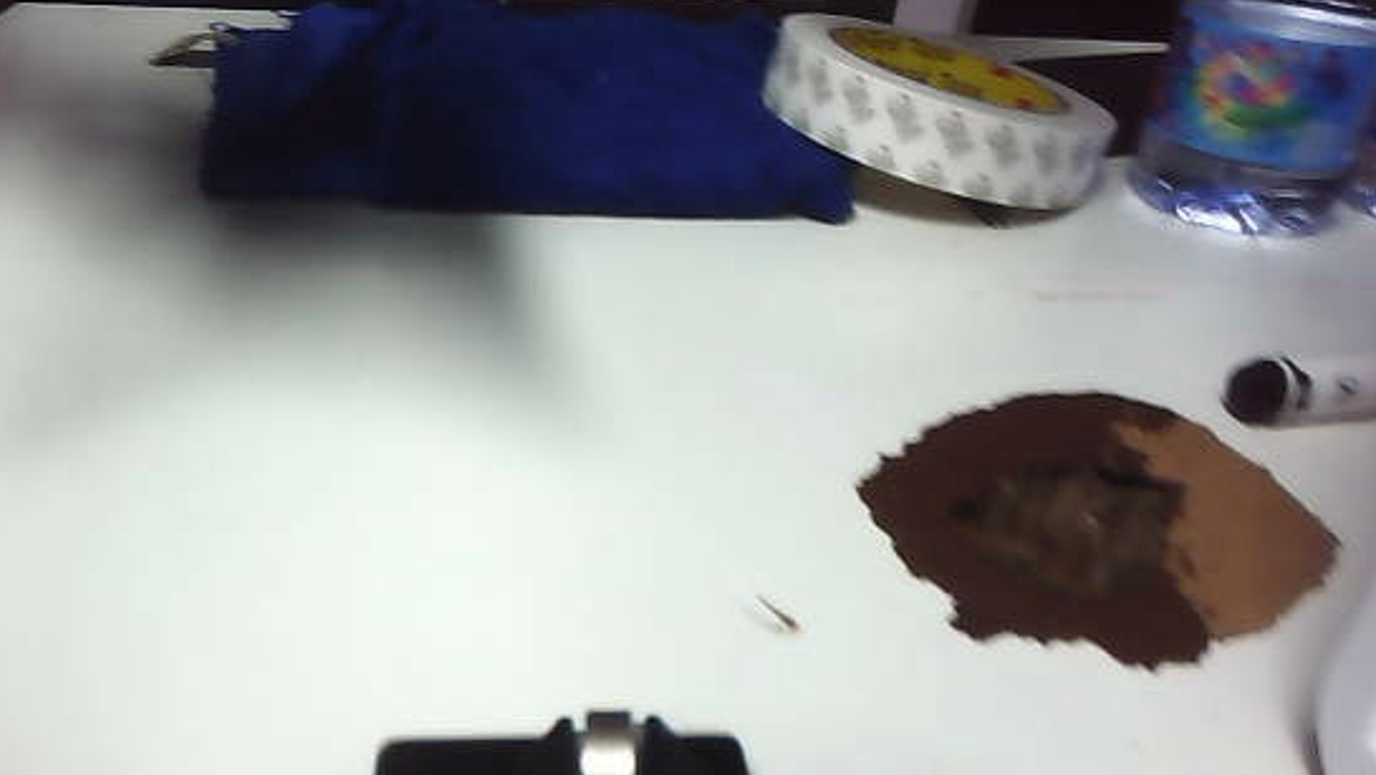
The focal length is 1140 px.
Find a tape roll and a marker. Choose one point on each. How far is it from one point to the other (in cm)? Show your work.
Tape roll: pixel (943, 109), depth ≈ 33.6 cm
Marker: pixel (1304, 384), depth ≈ 26.3 cm
Offset across the image ≈ 10.3 cm
Depth offset = 33.6 - 26.3 = 7.3 cm
Distance = sqrt(offset across the image^2 + depth offset^2) = sqrt(10.3^2 + 7.3^2) = 12.6 cm
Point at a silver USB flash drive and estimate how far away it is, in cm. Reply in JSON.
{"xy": [607, 735], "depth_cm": 9.4}
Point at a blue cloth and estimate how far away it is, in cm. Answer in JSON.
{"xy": [523, 97], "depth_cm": 37.5}
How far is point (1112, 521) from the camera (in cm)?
23.8
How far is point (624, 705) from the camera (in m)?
0.187
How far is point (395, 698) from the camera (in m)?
0.185
